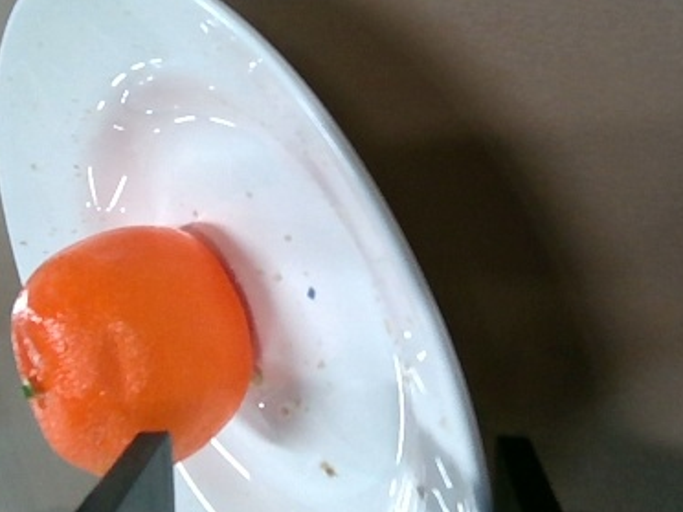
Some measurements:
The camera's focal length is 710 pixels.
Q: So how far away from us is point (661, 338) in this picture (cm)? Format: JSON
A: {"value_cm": 13.0}
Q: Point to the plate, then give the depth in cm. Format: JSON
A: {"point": [346, 261], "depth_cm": 18.1}
